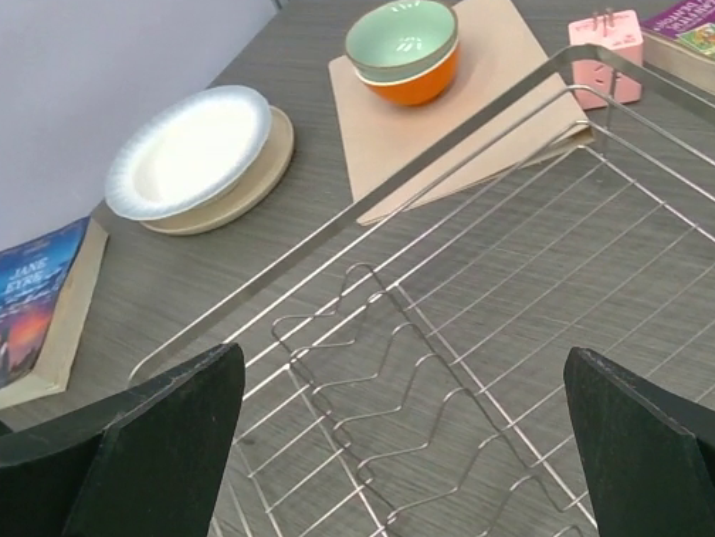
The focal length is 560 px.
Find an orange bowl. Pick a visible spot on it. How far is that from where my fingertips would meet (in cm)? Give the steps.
Where the fingertips would meet: at (401, 363), depth: about 14.9 cm
Orange bowl: at (424, 87), depth: about 56.8 cm
Forward = object depth - fingertip depth = 56.8 - 14.9 = 41.9 cm
Right of the fingertips: about 1.6 cm
Down from the fingertips: about -23.2 cm
Straight-line distance = sqrt(forward^2 + right^2 + down^2) = sqrt(41.9^2 + 1.6^2 + (-23.2)^2) = 47.9 cm
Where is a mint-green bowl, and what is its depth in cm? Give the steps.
Position in the image: (402, 37)
Edge pixels: (351, 61), (456, 15)
Span in the image = sqrt((456 - 351)^2 + (61 - 15)^2) = 115 px
Physical span: about 11.7 cm
Distance from the camera = focal length * physical span / span in the image = 560 * 11.7 / 115 = 57.0 cm
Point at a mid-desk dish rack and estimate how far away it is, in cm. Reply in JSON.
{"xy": [405, 496], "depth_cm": 38.0}
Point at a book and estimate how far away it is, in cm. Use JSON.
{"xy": [17, 340], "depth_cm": 55.0}
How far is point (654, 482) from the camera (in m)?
0.096
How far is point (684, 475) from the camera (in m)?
0.086
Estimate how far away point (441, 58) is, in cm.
55.2
